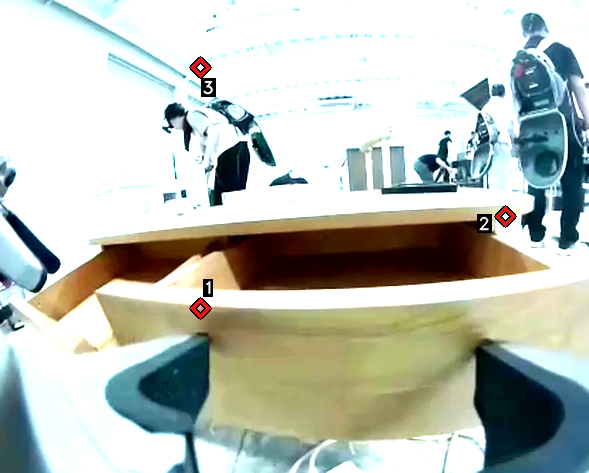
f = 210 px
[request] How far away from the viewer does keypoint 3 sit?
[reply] 3.13 m.
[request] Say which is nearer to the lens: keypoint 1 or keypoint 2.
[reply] Keypoint 1.
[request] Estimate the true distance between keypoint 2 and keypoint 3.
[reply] 4.55 m.
